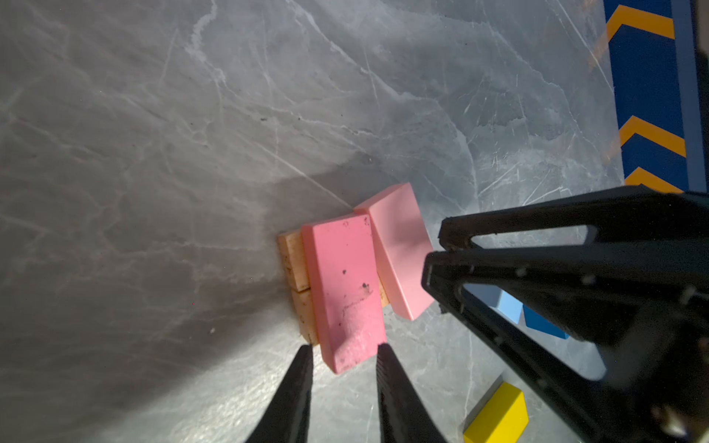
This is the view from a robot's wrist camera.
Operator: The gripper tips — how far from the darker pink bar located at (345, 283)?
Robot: About 2.8 cm straight-line.
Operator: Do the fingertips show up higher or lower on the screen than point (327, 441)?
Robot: The fingertips are higher in the picture.
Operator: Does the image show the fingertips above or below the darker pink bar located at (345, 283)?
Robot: In the image, the fingertips are below the darker pink bar located at (345, 283).
